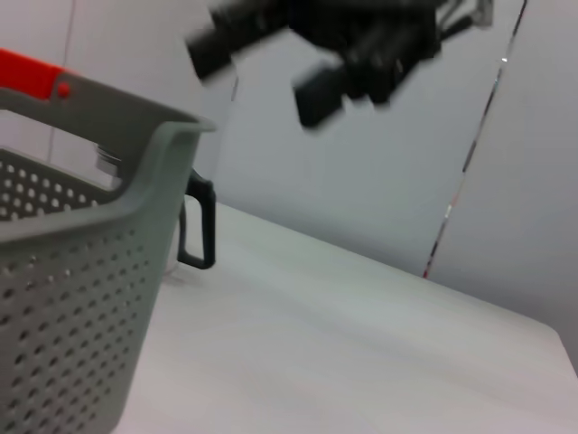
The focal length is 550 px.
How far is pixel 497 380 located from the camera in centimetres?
56.7

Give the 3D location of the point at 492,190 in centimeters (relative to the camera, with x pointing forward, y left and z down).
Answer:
(85.7, -32.5, -4.7)

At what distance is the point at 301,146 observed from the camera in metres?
0.916

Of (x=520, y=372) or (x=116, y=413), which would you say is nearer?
(x=116, y=413)

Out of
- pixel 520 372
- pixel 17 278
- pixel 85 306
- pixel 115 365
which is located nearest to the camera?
pixel 17 278

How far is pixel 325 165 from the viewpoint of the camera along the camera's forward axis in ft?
2.992

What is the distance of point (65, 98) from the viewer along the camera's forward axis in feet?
1.170

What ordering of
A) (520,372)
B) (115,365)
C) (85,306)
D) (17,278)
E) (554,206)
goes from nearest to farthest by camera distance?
(17,278) → (85,306) → (115,365) → (520,372) → (554,206)

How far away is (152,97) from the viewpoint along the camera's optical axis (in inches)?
27.91

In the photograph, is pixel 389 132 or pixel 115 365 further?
pixel 389 132

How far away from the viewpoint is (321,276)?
0.724 meters

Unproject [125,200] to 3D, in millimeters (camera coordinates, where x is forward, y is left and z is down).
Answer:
(239, 68, -9)

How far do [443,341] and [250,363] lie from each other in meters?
0.268

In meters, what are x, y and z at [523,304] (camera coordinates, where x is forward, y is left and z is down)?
(0.877, -0.380, 0.132)

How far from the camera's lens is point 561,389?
59.5 centimetres

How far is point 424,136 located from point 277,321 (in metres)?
0.453

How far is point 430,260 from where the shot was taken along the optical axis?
2.958 ft

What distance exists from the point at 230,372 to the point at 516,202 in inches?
23.46

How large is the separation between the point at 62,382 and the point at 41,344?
0.033 m

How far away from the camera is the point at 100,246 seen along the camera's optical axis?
236mm

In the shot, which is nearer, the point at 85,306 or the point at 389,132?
the point at 85,306

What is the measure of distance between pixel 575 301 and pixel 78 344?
819mm

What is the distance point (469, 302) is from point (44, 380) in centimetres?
67.4
